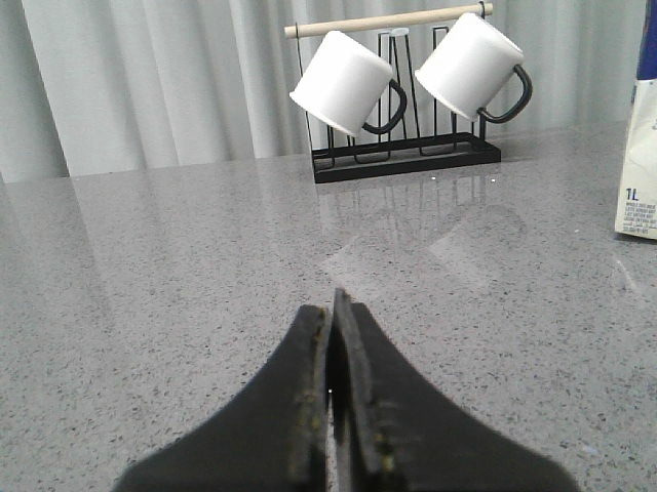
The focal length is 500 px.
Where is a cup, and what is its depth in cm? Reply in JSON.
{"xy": [343, 82], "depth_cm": 53.4}
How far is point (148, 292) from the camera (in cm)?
37.7
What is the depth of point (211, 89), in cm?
76.5
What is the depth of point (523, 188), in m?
0.510
